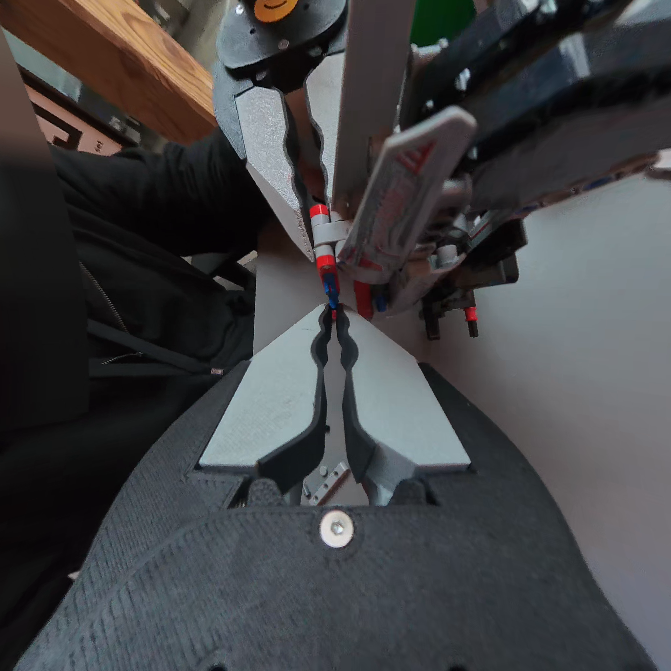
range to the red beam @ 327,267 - 11.2 centimetres
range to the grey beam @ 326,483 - 25.0 centimetres
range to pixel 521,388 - 18.2 centimetres
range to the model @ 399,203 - 6.6 centimetres
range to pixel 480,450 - 6.8 centimetres
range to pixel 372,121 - 7.1 centimetres
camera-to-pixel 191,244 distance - 41.5 centimetres
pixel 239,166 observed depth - 32.1 centimetres
